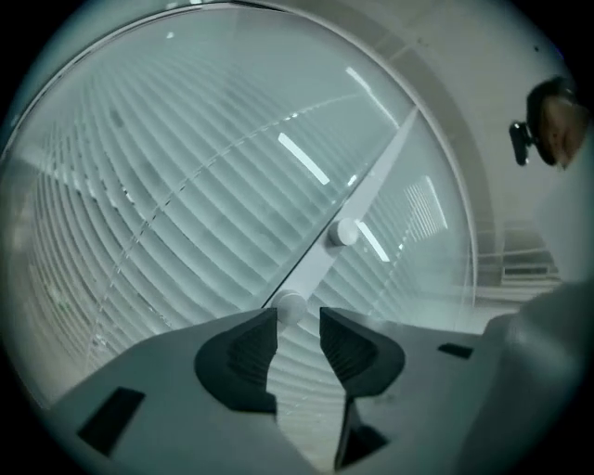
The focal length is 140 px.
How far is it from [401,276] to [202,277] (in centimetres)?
34.9

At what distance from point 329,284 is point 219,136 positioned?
0.249m

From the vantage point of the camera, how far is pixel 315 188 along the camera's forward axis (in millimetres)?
190

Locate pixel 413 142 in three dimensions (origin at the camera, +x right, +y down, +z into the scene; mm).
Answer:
(426, -352, 369)

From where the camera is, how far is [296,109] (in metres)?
0.194

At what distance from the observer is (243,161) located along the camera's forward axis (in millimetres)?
156

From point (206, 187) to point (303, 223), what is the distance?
4.92 inches

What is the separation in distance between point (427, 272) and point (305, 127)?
18.51 inches

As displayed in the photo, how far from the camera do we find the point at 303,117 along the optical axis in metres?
0.197

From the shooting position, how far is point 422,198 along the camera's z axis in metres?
0.332

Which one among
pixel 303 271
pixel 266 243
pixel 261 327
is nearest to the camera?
pixel 261 327

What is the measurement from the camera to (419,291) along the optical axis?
29.0 cm

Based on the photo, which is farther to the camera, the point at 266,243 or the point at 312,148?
the point at 312,148

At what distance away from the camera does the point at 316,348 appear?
0.171 metres

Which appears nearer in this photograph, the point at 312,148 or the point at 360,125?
the point at 312,148

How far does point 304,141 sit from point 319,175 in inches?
2.45

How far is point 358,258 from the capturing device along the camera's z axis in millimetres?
210

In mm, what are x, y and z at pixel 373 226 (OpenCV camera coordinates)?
(133, -19, 229)

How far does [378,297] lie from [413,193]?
0.967 feet

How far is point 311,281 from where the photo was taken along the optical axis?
0.444 ft

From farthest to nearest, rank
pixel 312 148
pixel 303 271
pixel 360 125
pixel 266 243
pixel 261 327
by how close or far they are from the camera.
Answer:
pixel 360 125 > pixel 312 148 > pixel 266 243 > pixel 303 271 > pixel 261 327

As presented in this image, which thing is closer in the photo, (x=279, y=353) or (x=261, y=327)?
(x=261, y=327)

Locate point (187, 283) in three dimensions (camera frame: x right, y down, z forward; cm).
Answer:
(-11.8, 4.9, 12.3)
